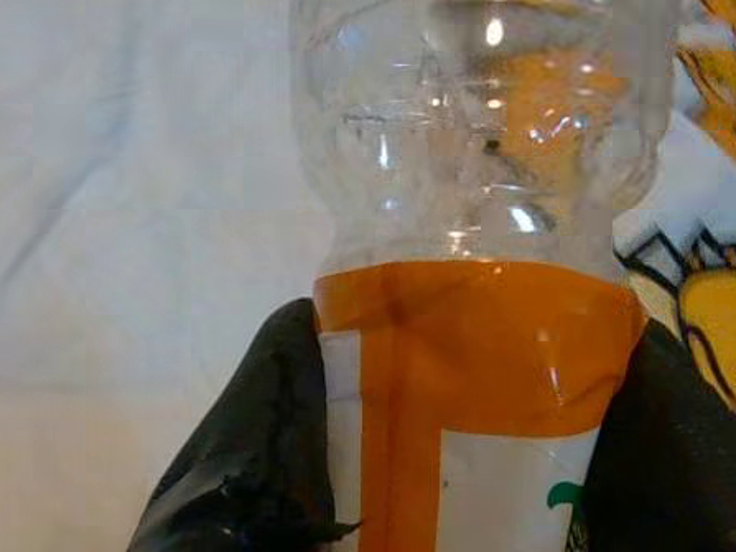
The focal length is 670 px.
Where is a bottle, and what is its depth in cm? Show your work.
Position in the image: (432, 91)
Opposite edges: (316, 287), (624, 287)
Apparent span = 624 - 316 = 308 px
True span ≈ 3.5 cm
Depth = focal length * true span / apparent span = 670 * 3.5 / 308 = 7.6 cm
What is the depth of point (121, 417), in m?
0.212
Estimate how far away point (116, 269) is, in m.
0.243
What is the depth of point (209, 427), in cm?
6.5
